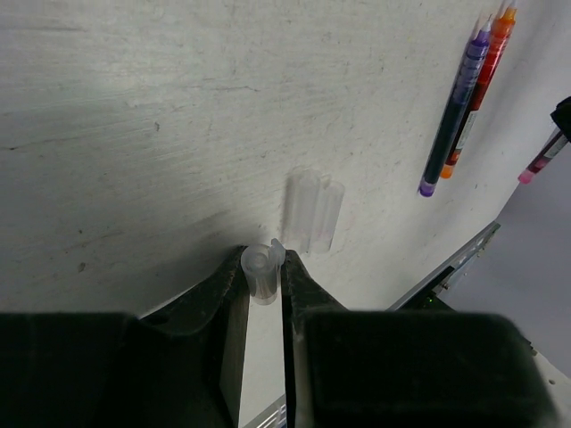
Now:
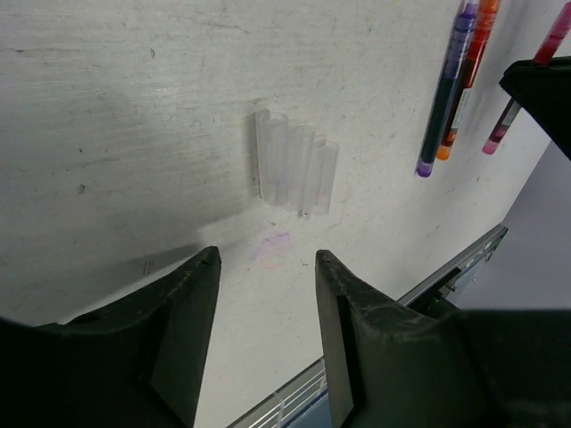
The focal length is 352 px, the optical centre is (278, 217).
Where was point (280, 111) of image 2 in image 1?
[288, 160]
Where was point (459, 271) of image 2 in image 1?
[452, 269]
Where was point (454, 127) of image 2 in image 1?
[459, 147]
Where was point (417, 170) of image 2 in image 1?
[419, 190]
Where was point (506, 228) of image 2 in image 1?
[498, 225]
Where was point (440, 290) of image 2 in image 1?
[433, 289]
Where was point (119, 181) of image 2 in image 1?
[121, 253]
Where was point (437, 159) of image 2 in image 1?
[440, 178]
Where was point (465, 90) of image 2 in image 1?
[472, 112]
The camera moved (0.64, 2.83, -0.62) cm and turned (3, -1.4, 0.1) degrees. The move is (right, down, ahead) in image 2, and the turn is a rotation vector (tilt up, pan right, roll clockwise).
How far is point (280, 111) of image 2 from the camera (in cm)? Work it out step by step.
Same point in image 1: (288, 160)
Lens distortion: small
Corrected for the turn = (288, 160) rotated by (-3, 1.4, -0.1) degrees = (296, 179)
Shift in y = 179 - 111 = 68 px
Pixels from centre = 179 - 217 = -38 px
Depth = (focal length · move down - pixels from centre · move ahead) / shift = (352 · 2.83 - (-38) · (-0.62)) / 68 = (996.16 - 23.56) / 68 = 972.6 / 68 = 14.3 cm
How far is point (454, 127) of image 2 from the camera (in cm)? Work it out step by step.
Same point in image 1: (459, 147)
Lens distortion: small
Corrected for the turn = (459, 147) rotated by (-3, 1.4, -0.1) degrees = (468, 165)
Shift in y = 165 - 127 = 38 px
Pixels from centre = 165 - 217 = -52 px
Depth = (focal length · move down - pixels from centre · move ahead) / shift = (352 · 2.83 - (-52) · (-0.62)) / 38 = (996.16 - 32.24) / 38 = 963.92 / 38 = 25.4 cm
